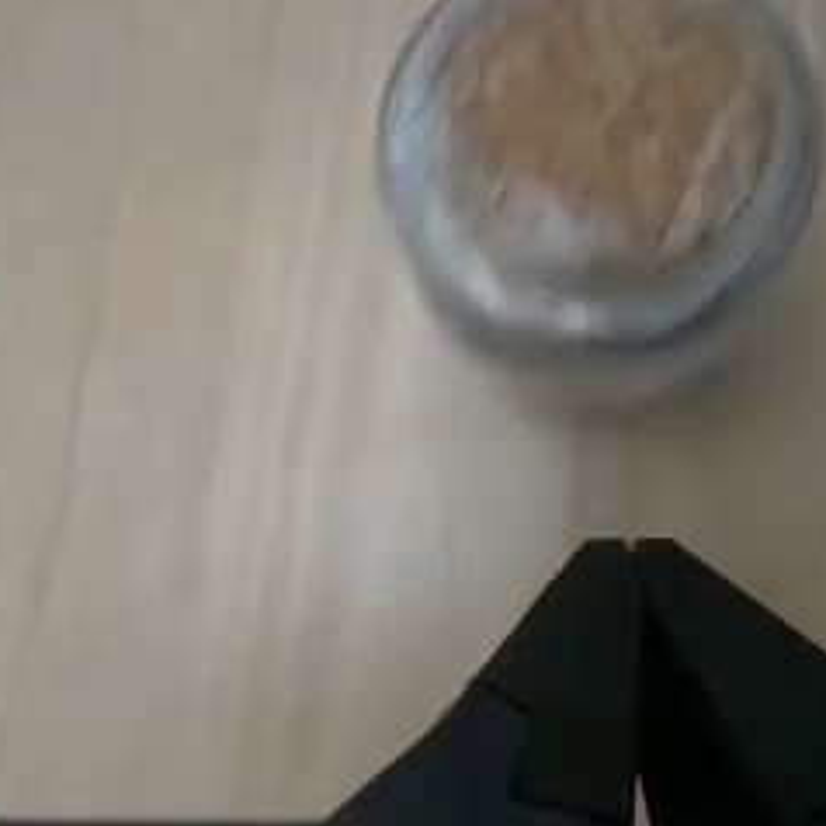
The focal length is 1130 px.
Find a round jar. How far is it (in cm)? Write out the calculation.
Pixel: (602, 109)
Endpoints: (418, 31), (769, 274)
Span in the image = √((769 − 418)² + (274 − 31)²) = 427 px
True span ≈ 3.6 cm
Depth = focal length × true span ÷ span in the image = 1130 × 3.6 ÷ 427 = 9.5 cm
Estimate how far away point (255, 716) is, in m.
0.142
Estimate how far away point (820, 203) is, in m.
0.146
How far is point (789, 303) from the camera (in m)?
0.144
